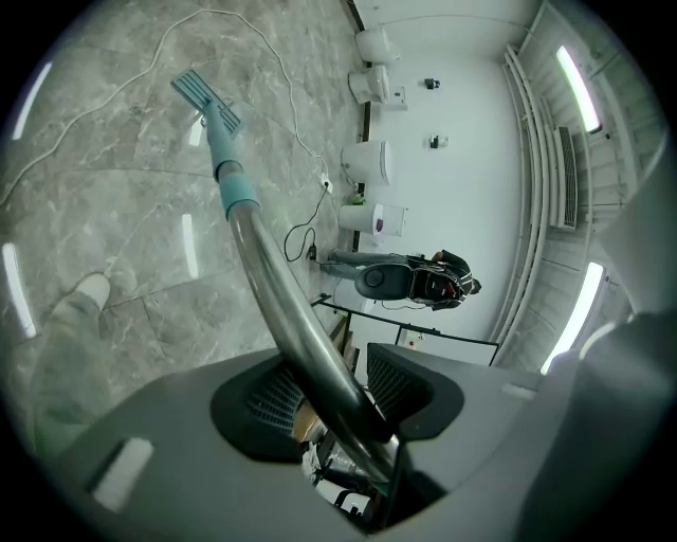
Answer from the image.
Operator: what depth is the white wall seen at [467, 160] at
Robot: The camera is 159.3 cm from the white wall seen at [467, 160].
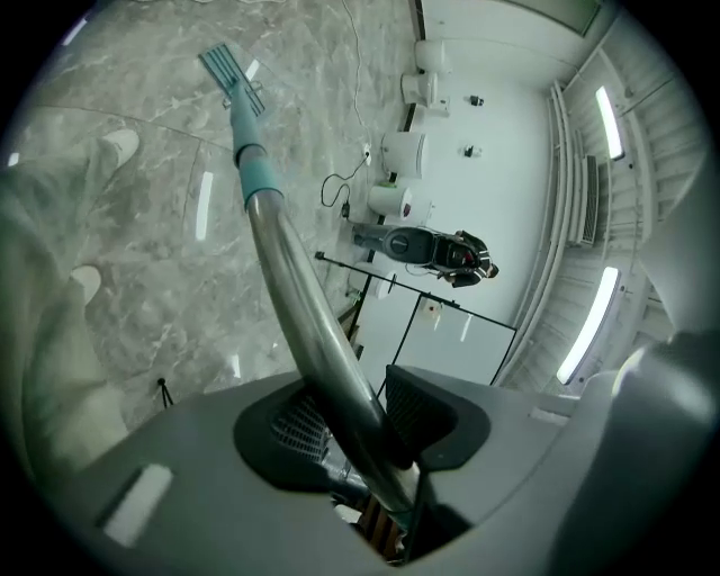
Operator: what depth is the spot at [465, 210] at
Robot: The camera is 211.2 cm from the spot at [465, 210].
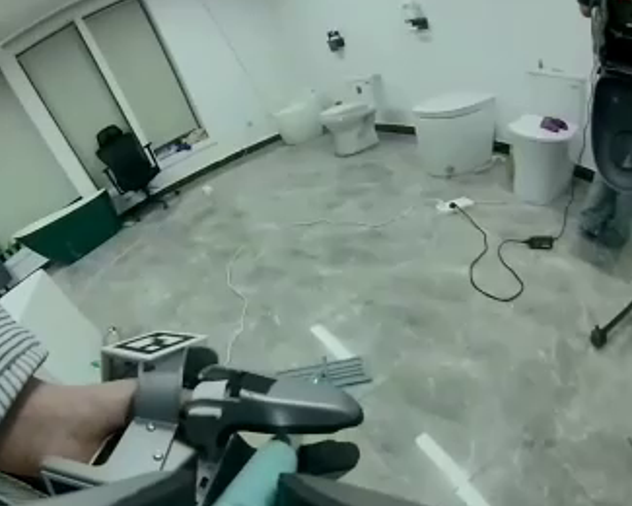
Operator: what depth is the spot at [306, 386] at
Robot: The camera is 17.7 cm from the spot at [306, 386].
